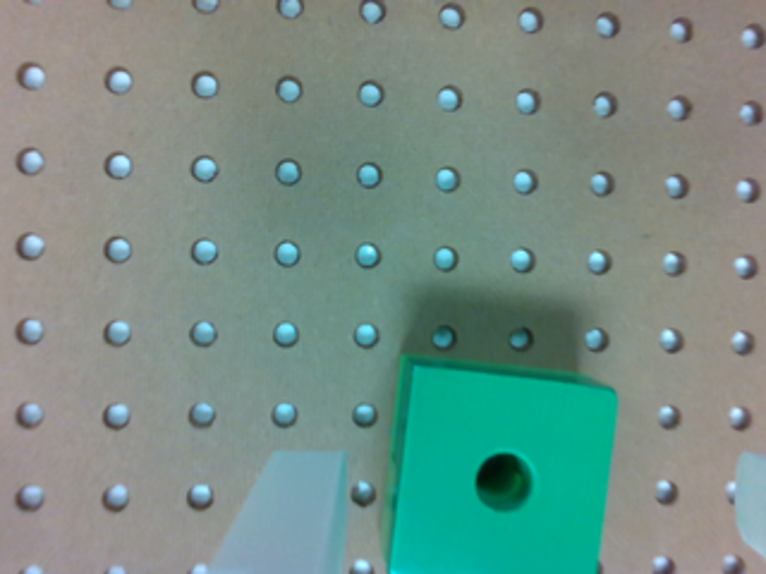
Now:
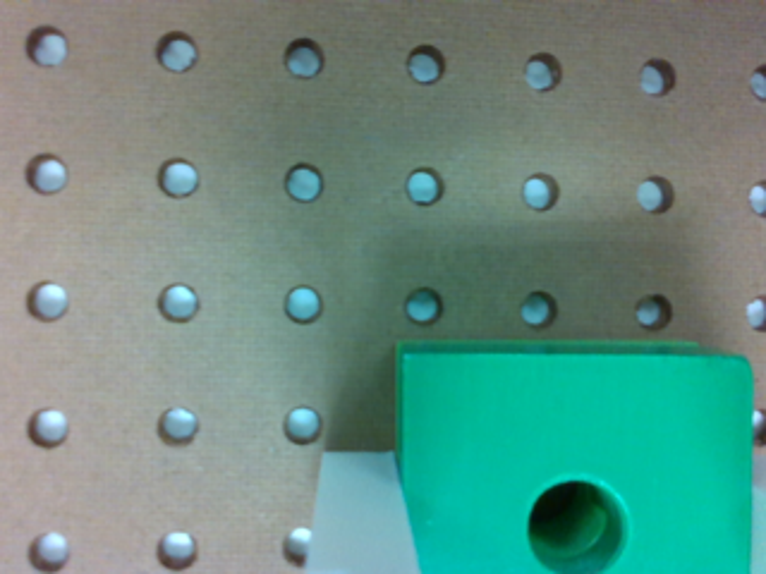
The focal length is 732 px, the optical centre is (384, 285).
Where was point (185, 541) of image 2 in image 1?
[205, 491]
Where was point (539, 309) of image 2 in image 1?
[445, 339]
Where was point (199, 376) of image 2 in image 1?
[216, 383]
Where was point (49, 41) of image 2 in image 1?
[117, 160]
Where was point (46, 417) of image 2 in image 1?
[115, 409]
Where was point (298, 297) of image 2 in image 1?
[282, 331]
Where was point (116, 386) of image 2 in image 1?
[161, 389]
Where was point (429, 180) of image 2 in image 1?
[371, 253]
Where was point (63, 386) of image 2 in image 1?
[126, 389]
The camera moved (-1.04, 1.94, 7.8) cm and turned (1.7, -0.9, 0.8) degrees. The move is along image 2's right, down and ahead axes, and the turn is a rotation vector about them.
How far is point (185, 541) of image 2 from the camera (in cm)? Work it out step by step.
In image 1: (205, 491)
Lens distortion: small
Corrected for the turn = (205, 491) rotated by (-1.7, 0.9, -0.8) degrees = (219, 516)
Parallax in x = 219 - 185 = 34 px
Pixels from centre = 219 - 384 = -165 px
Depth = (focal length · move right - pixels from centre · move ahead) / parallax = (732 · (-1.04) - (-165) · 7.8) / 34 = (-761.28 - (-1287)) / 34 = 525.72 / 34 = 15.5 cm
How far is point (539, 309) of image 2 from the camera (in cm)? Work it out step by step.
In image 1: (445, 339)
Lens distortion: small
Corrected for the turn = (445, 339) rotated by (-1.7, 0.9, -0.8) degrees = (458, 360)
Parallax in x = 458 - 539 = -81 px
Pixels from centre = 458 - 384 = 74 px
Depth = (focal length · move right - pixels from centre · move ahead) / parallax = (732 · (-1.04) - 74 · 7.8) / (-81) = (-761.28 - 577.2) / (-81) = -1338.48 / (-81) = 16.5 cm
